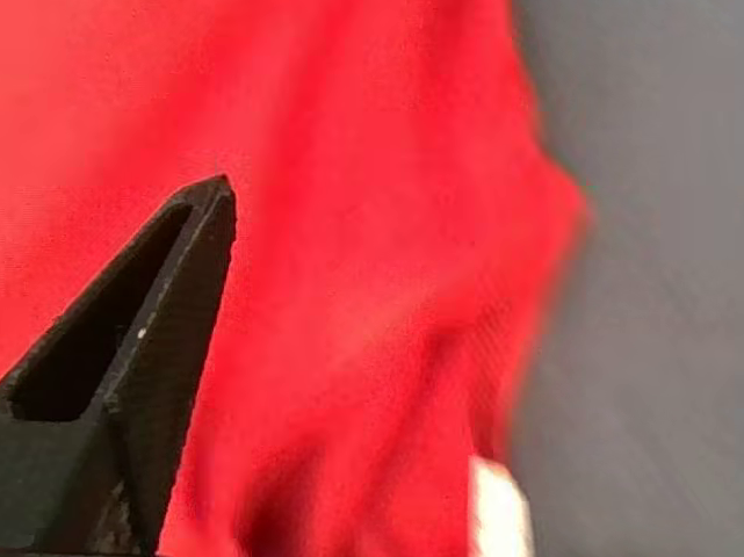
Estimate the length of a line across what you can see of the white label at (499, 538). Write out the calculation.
True span ≈ 2.0 cm
Edge pixels: (472, 541), (533, 535)
Span in pixels = sqrt((533 - 472)^2 + (541 - 535)^2) = 61 px
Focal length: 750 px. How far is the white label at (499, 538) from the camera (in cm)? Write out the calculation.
Distance from the camera = focal length * true span / span in pixels = 750 * 2.0 / 61 = 24.6 cm
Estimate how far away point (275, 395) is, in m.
0.23
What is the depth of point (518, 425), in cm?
23.9
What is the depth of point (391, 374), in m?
0.23
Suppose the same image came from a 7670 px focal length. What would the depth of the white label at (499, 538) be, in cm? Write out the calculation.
Distance from the camera = focal length * true span / span in pixels = 7670 * 2.0 / 61 = 251.5 cm
